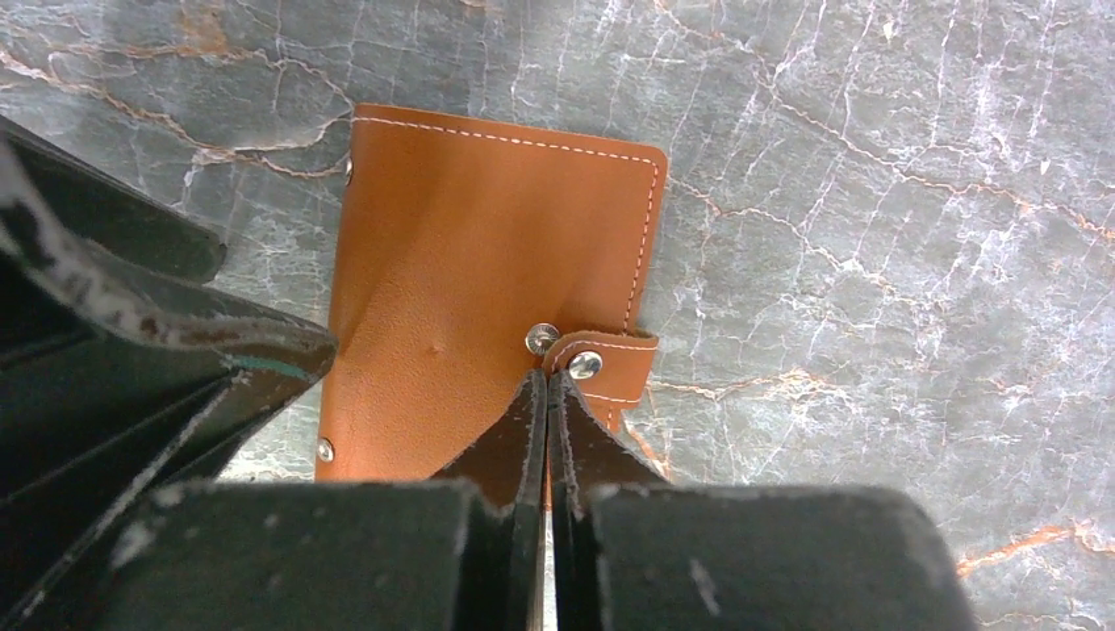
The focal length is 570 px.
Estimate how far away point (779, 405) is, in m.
0.185
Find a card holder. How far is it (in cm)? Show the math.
Pixel: (501, 213)
Edge pixels: (333, 291), (636, 318)
Size in the image = √((636 − 333)² + (318 − 291)²) = 304 px
Physical size ≈ 7.9 cm
Distance = focal length × physical size ÷ size in the image = 570 × 7.9 ÷ 304 = 14.8 cm
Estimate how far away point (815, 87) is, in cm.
16.2
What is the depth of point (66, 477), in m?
0.076
